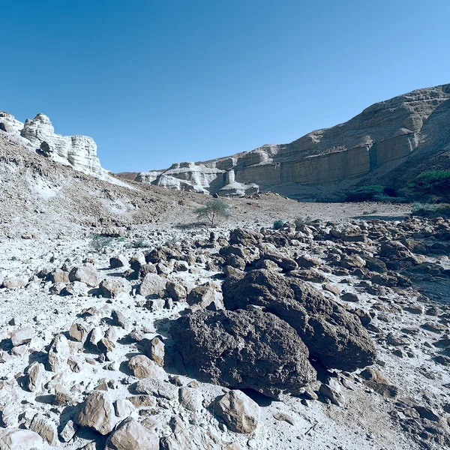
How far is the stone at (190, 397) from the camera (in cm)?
256.9
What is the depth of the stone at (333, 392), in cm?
290.6
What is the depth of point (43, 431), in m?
2.12
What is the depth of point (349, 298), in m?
5.16
